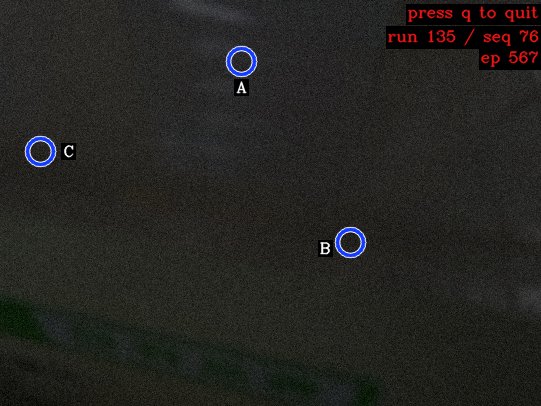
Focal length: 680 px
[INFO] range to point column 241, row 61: 9.2 inches.
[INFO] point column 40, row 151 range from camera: 8.5 inches.
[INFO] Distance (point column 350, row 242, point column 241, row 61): 3.0 inches.
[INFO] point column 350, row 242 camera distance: 8.0 inches.
